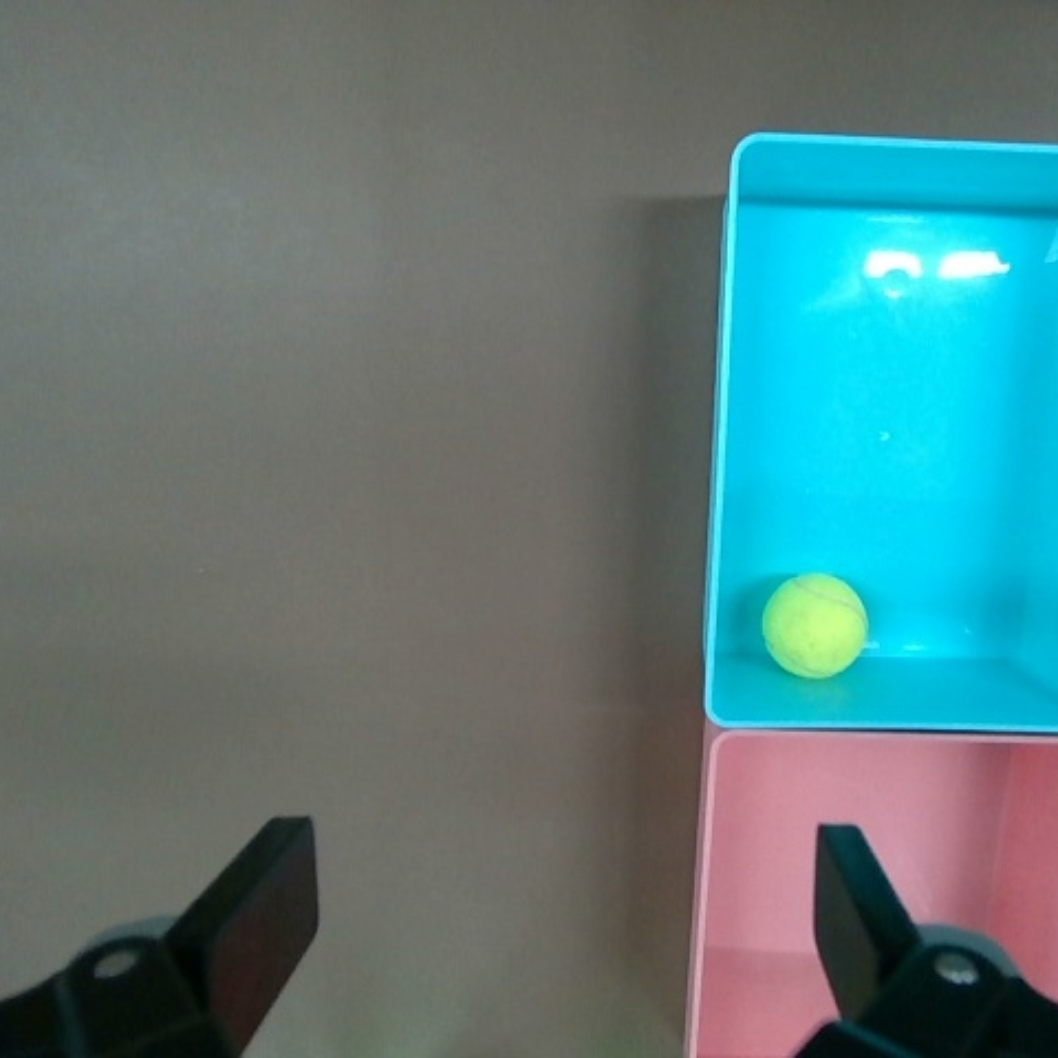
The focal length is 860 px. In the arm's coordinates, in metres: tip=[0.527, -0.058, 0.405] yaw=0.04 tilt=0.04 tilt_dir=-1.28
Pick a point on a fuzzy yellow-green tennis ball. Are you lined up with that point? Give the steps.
Fuzzy yellow-green tennis ball: pixel (816, 618)
Spot straight below the gripper: (600, 526)
Gap right in the image ≈ 0.135 m
Gap up in the image ≈ -0.053 m
Image right, in the arm's axes = (cos(yaw), sin(yaw)) = (cos(0.04), sin(0.04)) = (0.999, 0.040)
Image up, in the arm's axes = (-sin(yaw), cos(yaw)) = (-0.040, 0.999)
Move = gap right × image right + gap up × image up = 0.135 × (0.999, 0.040) + (-0.053) × (-0.040, 0.999) = (0.137, -0.048) m
Target = tip + move = (0.527, -0.058) + (0.137, -0.048) = (0.664, -0.106) m
Distance to move = √(0.137² + (-0.048)²) = 0.145 m
Lined up (within 0.02 m)? 0.145 ≥ 0.02, so no
